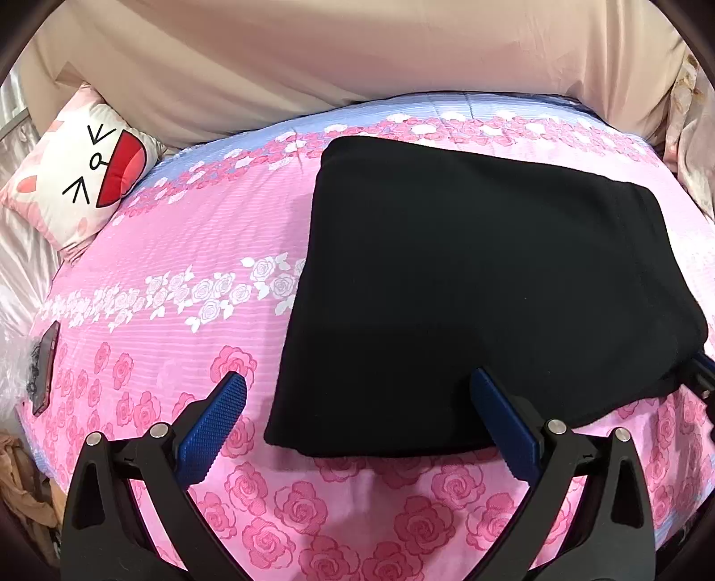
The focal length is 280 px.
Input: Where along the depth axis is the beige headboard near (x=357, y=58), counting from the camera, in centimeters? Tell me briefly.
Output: The beige headboard near (x=357, y=58) sits about 30.9 cm away.
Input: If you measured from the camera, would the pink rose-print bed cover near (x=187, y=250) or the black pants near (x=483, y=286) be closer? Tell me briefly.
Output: That's the black pants.
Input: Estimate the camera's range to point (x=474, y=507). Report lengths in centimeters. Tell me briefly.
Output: It's 9.5 cm away.
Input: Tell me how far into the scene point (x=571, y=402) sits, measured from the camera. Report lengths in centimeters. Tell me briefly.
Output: The camera is 8.9 cm from point (x=571, y=402).
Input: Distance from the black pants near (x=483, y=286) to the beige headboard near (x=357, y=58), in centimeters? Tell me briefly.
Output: About 40.3 cm apart.
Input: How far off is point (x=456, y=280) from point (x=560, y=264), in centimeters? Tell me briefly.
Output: 7.0 cm or so.
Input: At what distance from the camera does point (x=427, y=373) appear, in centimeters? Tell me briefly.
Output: Somewhere near 10.7 cm.
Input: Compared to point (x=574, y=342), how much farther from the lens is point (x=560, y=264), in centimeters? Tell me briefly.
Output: 2.2 cm more distance.
